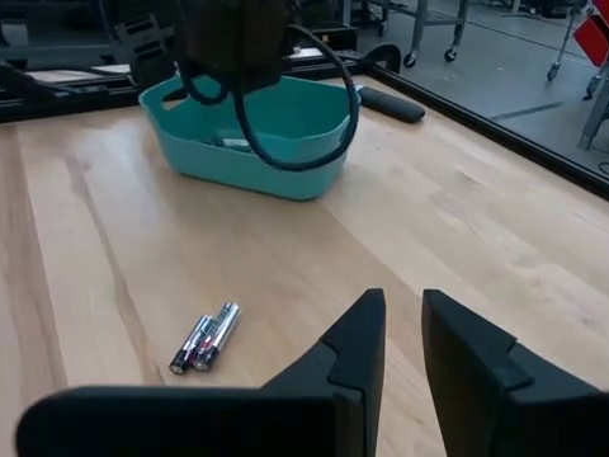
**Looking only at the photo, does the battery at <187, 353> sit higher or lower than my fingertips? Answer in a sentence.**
In the photo, the battery at <187, 353> appears lower than the fingertips.

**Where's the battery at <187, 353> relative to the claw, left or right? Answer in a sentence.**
To bring the tool in line with the battery at <187, 353>, nudge it left.

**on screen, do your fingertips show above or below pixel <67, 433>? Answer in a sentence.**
The fingertips appear above pixel <67, 433> in the frame.

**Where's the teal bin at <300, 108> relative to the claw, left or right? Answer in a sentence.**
To bring the tool in line with the teal bin at <300, 108>, nudge it left.

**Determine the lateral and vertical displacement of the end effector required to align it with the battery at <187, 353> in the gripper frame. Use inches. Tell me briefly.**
Go 5.0 inches left and 4.4 inches down.

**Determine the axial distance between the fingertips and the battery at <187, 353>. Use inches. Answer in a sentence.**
The approach-axis offset between the TCP and the battery at <187, 353> is 4.9 inches.

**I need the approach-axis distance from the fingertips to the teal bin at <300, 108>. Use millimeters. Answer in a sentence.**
Projected onto the approach axis, the distance from the fingertips to the teal bin at <300, 108> comes to 416 millimeters.

